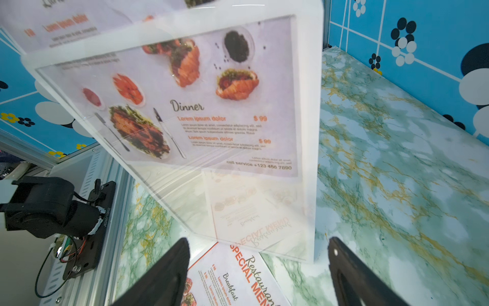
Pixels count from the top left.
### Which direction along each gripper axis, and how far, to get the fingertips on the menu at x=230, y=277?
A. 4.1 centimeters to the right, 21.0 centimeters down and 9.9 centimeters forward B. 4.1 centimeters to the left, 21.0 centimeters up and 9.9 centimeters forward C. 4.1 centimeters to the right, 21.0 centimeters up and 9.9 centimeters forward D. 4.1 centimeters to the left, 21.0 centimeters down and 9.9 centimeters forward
D.

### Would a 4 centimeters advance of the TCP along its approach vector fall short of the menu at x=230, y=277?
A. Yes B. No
A.

